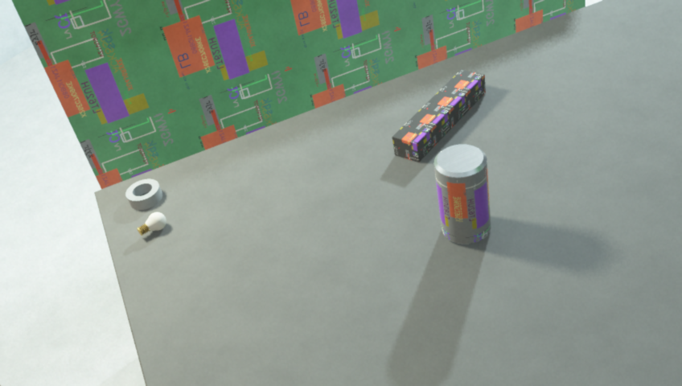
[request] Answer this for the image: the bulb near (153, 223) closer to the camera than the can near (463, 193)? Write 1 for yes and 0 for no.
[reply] 0
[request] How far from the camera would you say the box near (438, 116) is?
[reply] 1.192 meters.
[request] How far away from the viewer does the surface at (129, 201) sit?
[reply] 1.198 meters.
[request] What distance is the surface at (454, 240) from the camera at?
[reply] 1.016 meters.
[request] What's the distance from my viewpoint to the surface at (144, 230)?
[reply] 1.134 meters.
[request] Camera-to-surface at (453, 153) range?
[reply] 0.973 meters.
